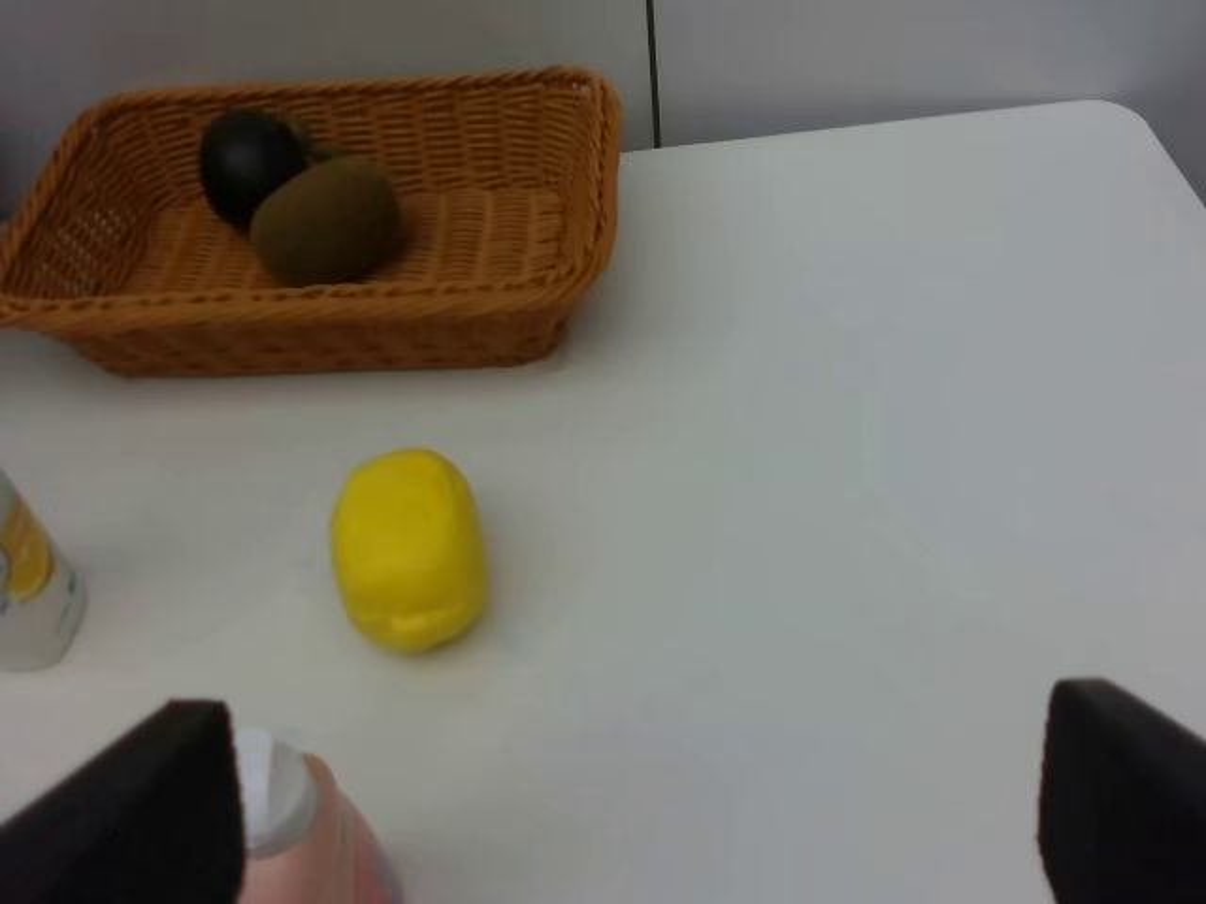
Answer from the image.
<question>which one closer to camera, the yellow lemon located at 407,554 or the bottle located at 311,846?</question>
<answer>The bottle.</answer>
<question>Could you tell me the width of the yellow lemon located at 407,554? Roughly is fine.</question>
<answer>5 cm.</answer>
